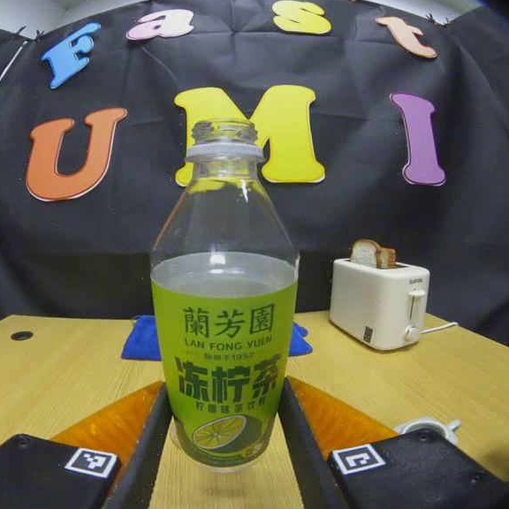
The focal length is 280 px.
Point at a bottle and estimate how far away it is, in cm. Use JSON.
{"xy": [225, 334], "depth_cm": 9.2}
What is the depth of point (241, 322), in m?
0.091
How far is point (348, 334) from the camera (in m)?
0.487
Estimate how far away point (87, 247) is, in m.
0.594
